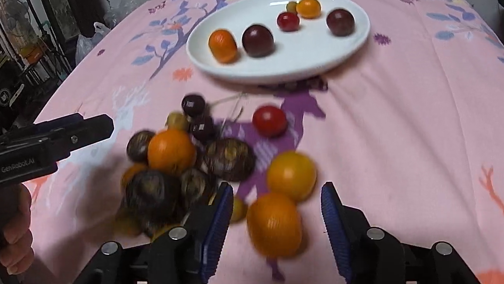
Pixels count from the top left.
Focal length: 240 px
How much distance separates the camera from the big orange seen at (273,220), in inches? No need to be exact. 5 inches
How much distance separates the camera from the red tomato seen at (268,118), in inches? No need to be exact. 8 inches
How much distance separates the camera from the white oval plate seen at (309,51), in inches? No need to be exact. 12 inches
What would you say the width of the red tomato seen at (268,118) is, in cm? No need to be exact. 3 centimetres
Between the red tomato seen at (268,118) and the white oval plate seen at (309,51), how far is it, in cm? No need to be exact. 13 centimetres
